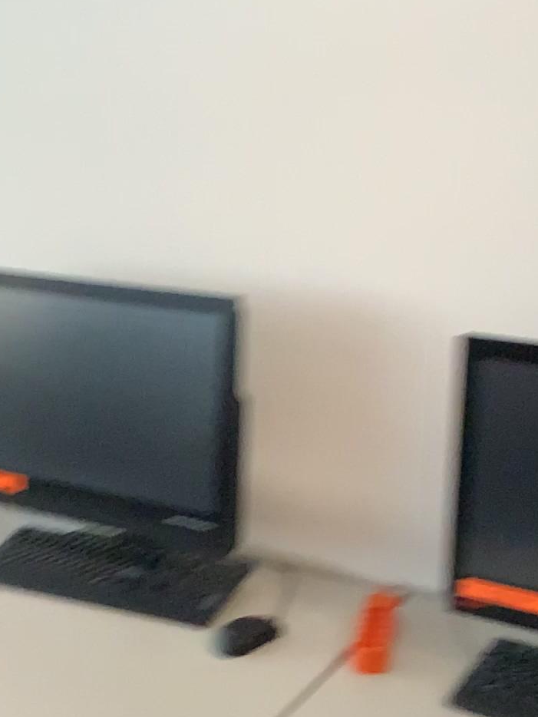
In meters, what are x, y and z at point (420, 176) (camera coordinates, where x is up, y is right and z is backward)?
(0.26, 0.22, -1.81)

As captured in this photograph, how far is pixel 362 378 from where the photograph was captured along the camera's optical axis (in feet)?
6.36

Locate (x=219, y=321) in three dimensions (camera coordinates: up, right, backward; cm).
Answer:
(5, -7, -182)

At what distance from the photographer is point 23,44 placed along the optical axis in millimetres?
2123

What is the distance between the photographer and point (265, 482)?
2.03m

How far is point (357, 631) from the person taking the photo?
1750 mm

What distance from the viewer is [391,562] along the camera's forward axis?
1.95 m

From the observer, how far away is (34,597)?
6.11ft

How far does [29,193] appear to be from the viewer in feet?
7.19

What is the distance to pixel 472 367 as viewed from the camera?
1805 millimetres

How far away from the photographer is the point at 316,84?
1.86m
